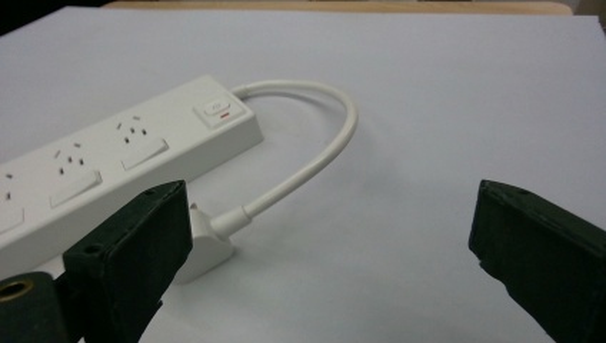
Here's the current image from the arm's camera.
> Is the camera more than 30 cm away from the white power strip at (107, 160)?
Nope.
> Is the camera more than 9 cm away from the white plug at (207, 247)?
Yep.
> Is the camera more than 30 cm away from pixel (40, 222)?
Nope.
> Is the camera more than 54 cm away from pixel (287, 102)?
Nope.
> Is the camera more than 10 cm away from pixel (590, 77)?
Yep.
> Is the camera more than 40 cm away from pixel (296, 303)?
Nope.
